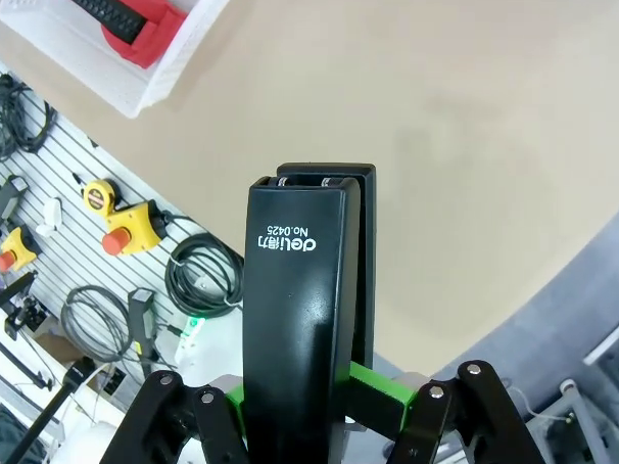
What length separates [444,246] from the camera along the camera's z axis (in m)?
0.411

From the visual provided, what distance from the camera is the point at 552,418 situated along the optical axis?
4.842 ft

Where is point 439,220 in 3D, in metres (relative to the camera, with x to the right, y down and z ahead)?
(0.146, -0.014, 0.399)

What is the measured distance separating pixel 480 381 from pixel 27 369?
1054 mm

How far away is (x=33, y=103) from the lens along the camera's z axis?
1.816 ft

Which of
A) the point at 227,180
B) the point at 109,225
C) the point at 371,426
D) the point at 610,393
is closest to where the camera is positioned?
the point at 371,426

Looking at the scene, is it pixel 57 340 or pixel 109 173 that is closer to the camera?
pixel 109 173

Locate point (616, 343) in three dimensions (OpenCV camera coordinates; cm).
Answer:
(162.9, 57.9, 141.2)

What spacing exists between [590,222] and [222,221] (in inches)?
18.05

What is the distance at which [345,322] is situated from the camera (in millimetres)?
92

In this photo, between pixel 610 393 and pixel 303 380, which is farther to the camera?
pixel 610 393

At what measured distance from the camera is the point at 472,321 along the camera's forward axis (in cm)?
44.7

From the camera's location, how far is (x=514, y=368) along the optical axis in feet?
5.130

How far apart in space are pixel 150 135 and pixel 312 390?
1.325 feet

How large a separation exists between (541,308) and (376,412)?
1.695 metres

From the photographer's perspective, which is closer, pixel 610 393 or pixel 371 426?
pixel 371 426

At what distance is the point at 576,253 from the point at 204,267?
1.865 feet

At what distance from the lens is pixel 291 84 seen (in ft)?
1.190

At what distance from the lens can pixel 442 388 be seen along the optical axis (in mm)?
97

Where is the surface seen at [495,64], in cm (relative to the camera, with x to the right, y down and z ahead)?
(18.9, -17.2, 31.9)

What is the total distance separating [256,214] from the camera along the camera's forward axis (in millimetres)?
90

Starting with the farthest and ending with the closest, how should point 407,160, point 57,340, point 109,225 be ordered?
1. point 57,340
2. point 109,225
3. point 407,160

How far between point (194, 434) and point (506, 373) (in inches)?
75.08
